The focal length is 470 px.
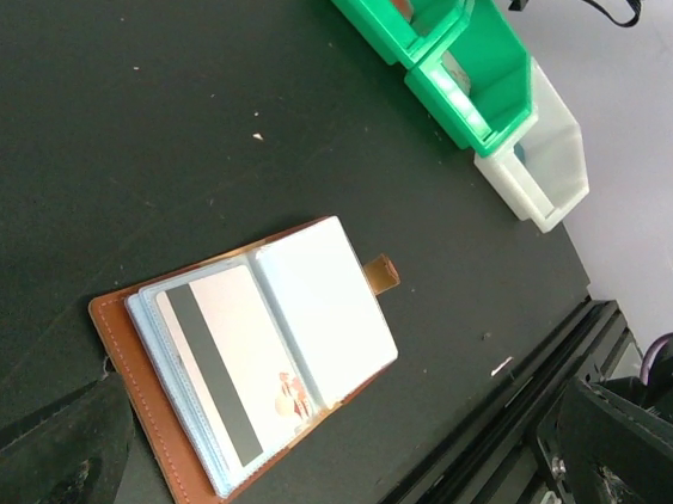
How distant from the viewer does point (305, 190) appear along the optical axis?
0.31 meters

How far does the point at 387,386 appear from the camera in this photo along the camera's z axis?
0.987 feet

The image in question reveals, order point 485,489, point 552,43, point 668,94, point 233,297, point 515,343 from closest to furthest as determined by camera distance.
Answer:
point 233,297 → point 485,489 → point 515,343 → point 668,94 → point 552,43

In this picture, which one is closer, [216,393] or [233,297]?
[216,393]

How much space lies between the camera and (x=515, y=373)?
421mm

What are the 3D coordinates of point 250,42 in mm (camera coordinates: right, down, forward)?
(-61, -148, 328)

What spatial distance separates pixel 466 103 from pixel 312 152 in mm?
202

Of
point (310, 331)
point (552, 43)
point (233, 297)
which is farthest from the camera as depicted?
point (552, 43)

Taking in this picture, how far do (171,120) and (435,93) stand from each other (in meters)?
0.27

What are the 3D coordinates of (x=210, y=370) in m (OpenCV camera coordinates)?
(-0.056, 0.053, 0.210)

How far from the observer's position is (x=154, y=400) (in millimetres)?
195

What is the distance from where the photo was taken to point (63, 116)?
21.8 cm

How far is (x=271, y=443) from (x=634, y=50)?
69.2cm

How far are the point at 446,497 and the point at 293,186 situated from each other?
8.86 inches

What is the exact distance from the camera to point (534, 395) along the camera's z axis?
16.67 inches

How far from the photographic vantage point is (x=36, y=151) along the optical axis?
204 mm

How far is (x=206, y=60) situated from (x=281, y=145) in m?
0.07

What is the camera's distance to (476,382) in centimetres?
37.0

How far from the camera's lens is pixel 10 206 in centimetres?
19.0

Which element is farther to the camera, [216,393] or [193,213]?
[193,213]

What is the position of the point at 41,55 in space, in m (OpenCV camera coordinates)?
(-0.140, -0.093, 0.221)

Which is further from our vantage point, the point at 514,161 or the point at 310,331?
the point at 514,161

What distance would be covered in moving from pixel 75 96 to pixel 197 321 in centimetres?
12.5
